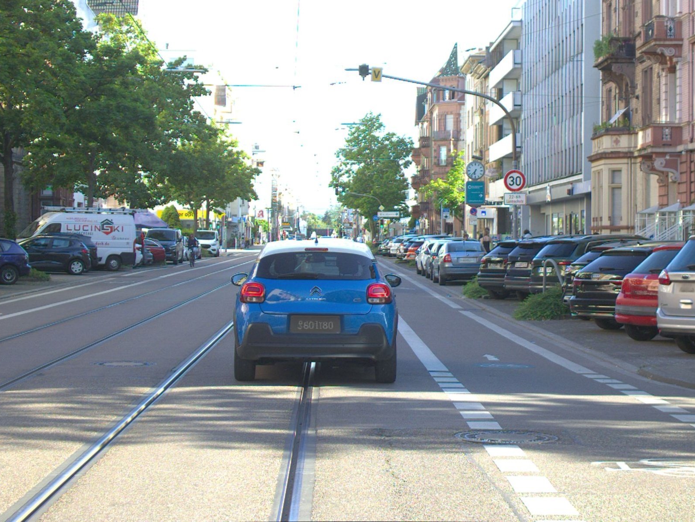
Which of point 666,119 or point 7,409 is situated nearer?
point 7,409

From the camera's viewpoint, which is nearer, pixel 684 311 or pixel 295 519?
pixel 295 519

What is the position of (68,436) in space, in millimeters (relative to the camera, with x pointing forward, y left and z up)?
(11287, 2114, -1318)

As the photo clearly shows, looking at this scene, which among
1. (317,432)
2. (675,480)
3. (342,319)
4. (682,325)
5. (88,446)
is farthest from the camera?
(682,325)

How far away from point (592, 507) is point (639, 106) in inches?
2233

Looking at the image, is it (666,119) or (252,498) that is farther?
(666,119)

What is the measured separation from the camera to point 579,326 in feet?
87.8

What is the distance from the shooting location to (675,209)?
5164 centimetres

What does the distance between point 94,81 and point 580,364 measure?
29.7 metres

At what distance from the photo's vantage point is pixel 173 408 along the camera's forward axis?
1334 cm

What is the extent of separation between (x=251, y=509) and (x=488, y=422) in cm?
415

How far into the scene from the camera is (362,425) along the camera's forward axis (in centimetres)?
1215

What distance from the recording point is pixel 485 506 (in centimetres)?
843

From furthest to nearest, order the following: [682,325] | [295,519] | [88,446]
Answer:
[682,325]
[88,446]
[295,519]

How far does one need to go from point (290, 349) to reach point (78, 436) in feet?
12.1

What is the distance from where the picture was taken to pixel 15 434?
1143 centimetres

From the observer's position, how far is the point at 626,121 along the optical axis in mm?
63699

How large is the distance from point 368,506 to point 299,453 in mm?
2022

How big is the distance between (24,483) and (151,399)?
483 cm

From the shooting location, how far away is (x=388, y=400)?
13.9 metres

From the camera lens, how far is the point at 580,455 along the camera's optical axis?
34.2 ft

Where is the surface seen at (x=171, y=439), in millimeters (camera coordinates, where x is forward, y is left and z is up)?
(11278, 1332, -1342)

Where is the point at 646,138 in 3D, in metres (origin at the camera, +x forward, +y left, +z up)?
(60.41, -12.14, 4.91)
